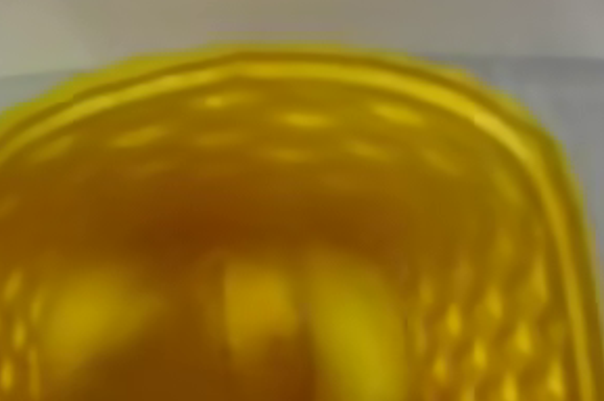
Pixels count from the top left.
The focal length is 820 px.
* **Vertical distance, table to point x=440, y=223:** 5.2 cm.
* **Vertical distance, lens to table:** 29.5 cm.
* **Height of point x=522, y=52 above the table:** 0.0 cm.
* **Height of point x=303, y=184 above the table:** 3.8 cm.
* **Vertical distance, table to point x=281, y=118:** 7.3 cm.
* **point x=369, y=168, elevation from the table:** 5.4 cm.
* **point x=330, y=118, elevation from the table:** 7.4 cm.
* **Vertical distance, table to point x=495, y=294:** 6.2 cm.
